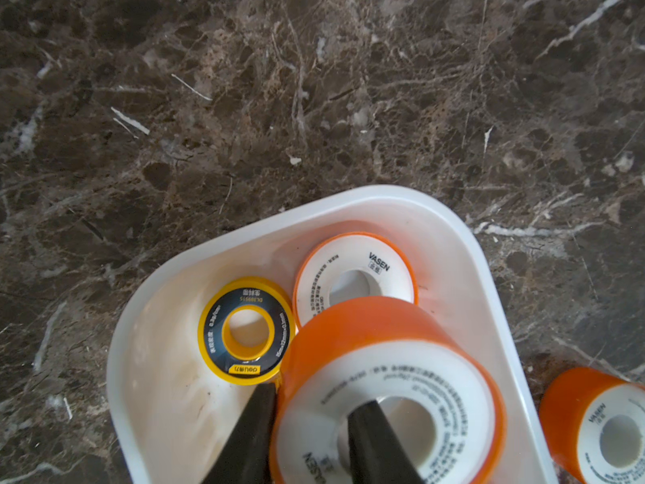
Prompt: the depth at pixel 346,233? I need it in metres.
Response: Its depth is about 0.152 m.

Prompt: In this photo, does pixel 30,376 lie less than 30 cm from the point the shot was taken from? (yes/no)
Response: yes

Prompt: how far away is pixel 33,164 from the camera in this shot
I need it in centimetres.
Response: Close to 15.4 cm.

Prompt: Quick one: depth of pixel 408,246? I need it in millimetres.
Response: 152 mm, roughly.

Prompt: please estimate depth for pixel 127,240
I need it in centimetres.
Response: Around 16.2 cm.

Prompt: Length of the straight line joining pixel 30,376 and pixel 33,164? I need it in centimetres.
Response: ~11.9 cm

